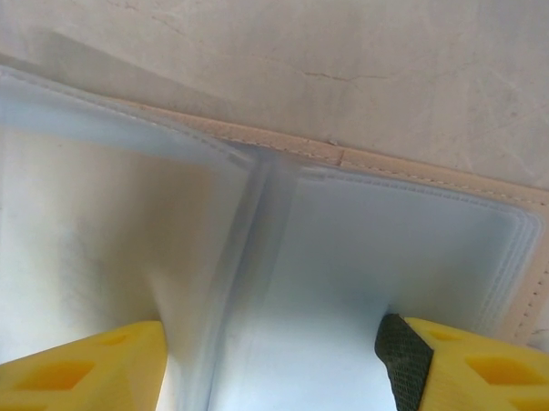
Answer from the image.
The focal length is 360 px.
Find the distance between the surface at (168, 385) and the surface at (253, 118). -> 71 mm
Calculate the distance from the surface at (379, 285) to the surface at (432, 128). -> 40 mm
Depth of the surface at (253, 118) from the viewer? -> 77 mm
